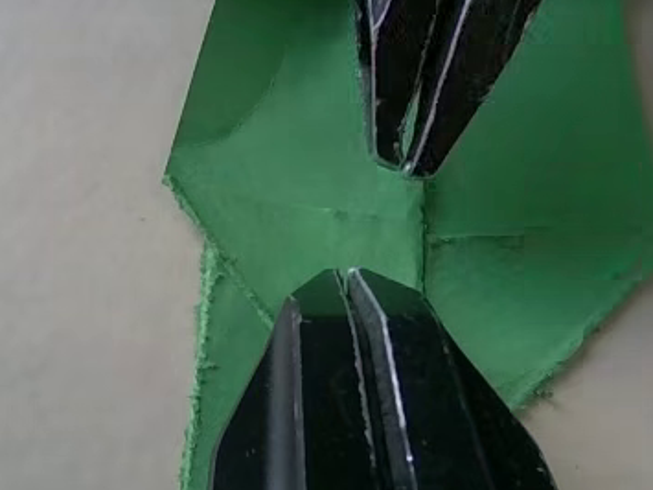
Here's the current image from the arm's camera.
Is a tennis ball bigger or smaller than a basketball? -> A tennis ball is smaller than a basketball.
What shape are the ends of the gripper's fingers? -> They taper to narrow, blunt tips.
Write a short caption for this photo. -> Black gripper fingers hover over a creased green material on a pale surface.
Tell me how far it is between the spot at pixel column 541, row 229 and the spot at pixel column 74, row 387. Give it in cm. -> 7.3 cm.
Could you check if the sheet at column 271, row 159 is closer to the camera than 5.2 cm? Yes or no? -> No.
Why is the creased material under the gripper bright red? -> It isn't red; the creased material is green.
What's the length of the vector from the spot at pixel column 304, row 87 to the sheet at column 271, row 159? Give it in cm. -> 1.8 cm.
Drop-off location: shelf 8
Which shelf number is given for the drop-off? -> Shelf 8.
